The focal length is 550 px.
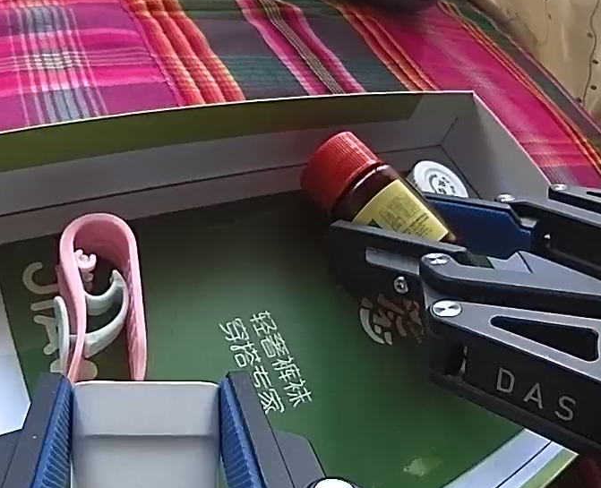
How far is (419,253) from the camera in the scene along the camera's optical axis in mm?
164

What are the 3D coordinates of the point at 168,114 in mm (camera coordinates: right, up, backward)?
(-39, 40, -161)

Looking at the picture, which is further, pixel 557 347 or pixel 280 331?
pixel 280 331

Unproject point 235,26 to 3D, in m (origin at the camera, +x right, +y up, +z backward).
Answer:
(-0.031, 0.118, -0.283)

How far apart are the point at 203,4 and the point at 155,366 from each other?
0.721 feet

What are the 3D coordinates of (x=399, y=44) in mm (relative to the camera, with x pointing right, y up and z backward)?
(71, 128, -344)

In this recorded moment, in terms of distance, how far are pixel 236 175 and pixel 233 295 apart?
0.048 metres

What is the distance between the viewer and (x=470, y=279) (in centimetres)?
13.7

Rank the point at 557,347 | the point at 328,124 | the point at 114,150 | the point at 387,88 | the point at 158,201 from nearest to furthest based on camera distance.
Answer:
the point at 557,347 < the point at 114,150 < the point at 158,201 < the point at 328,124 < the point at 387,88

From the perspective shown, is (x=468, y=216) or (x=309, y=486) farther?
(x=468, y=216)

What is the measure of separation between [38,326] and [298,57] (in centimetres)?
20.3

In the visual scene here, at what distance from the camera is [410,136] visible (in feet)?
0.804

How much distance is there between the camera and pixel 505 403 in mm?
112

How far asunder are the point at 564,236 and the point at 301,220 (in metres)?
0.096

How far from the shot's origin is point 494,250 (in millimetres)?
186

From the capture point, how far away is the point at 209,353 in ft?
0.505

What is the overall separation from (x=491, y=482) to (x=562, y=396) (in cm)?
7.9

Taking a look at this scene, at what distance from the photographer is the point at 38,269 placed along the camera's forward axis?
148 mm

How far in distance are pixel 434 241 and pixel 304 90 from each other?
12.8 centimetres

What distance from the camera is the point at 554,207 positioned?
18.1cm

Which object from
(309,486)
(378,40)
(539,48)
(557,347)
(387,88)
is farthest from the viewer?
(539,48)

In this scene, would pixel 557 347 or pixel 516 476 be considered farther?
pixel 516 476

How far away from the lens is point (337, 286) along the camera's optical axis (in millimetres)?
188
